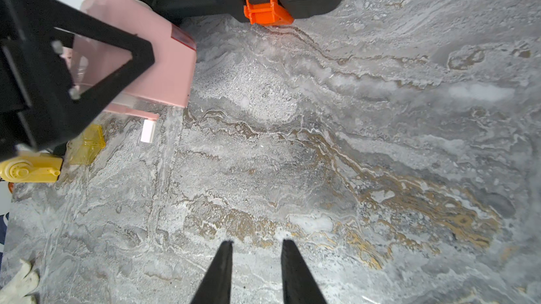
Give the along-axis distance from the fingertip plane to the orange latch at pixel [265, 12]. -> Approx. 18.0 cm.
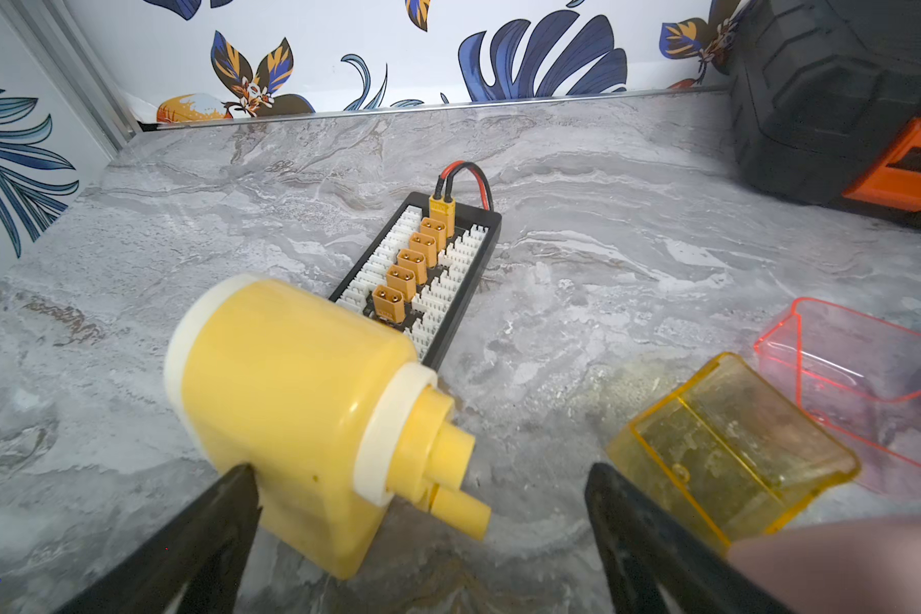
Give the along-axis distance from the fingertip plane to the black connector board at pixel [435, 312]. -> Approx. 9.2 cm.
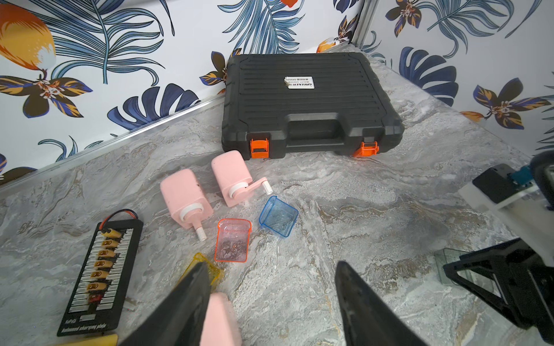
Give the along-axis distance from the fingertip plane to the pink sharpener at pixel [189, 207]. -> Approx. 16.9 cm.
